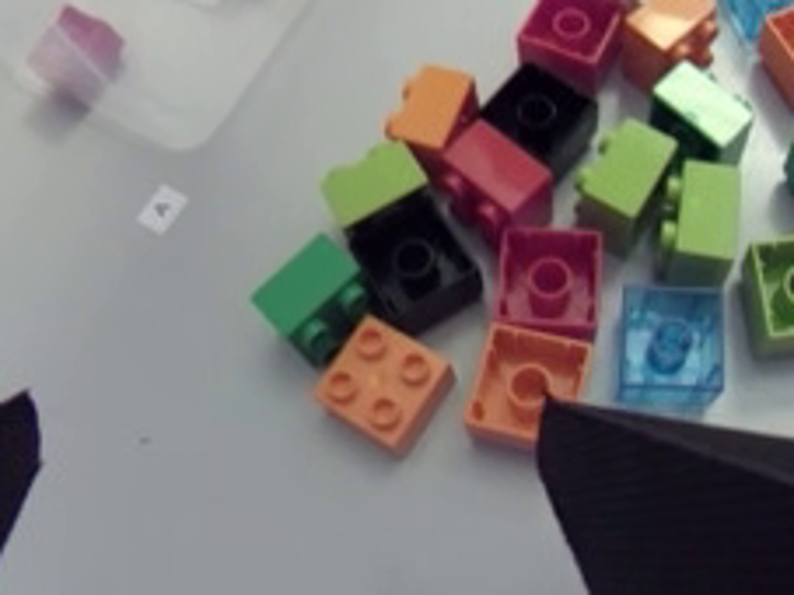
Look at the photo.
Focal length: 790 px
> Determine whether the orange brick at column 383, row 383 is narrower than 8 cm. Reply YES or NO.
YES
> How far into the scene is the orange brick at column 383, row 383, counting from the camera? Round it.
Somewhere near 0.23 m.
